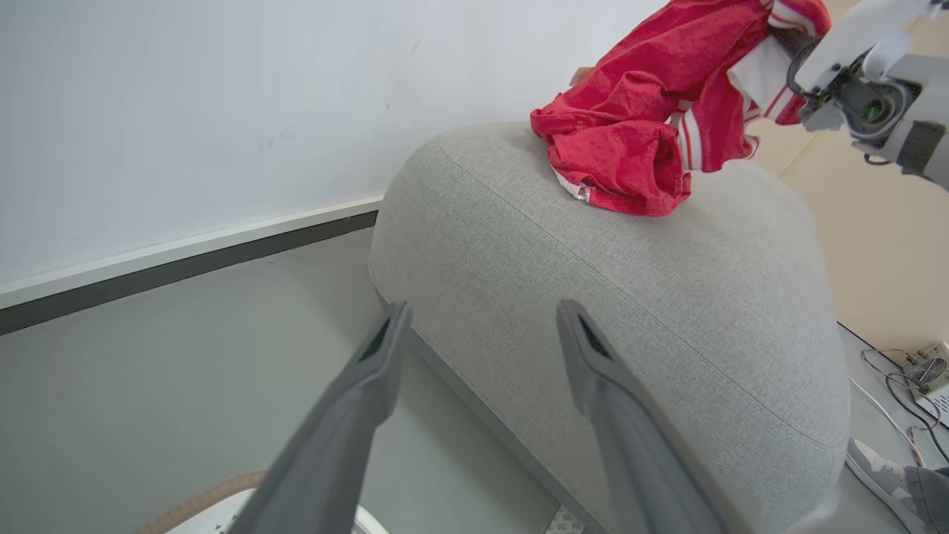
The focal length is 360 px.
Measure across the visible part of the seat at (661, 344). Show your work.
True size ≈ 53.1 cm
Endpoints: (377, 293), (847, 379)
Size in pixels = √((847 - 377)² + (379 - 293)²) = 478 px
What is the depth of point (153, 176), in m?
0.43
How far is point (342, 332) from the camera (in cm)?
57.8
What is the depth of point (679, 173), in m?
0.38
